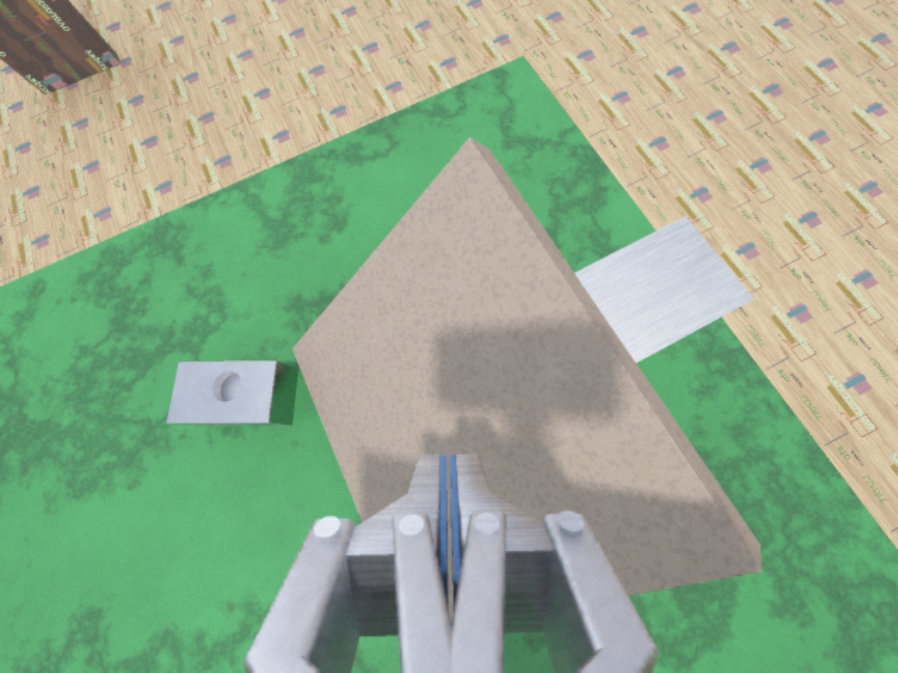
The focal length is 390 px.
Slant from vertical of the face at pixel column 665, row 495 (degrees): 51 degrees
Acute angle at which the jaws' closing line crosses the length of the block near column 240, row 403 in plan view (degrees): 1 degree
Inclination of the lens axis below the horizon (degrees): 73 degrees
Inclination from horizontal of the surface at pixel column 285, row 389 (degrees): 90 degrees
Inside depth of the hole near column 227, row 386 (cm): 0.8 cm
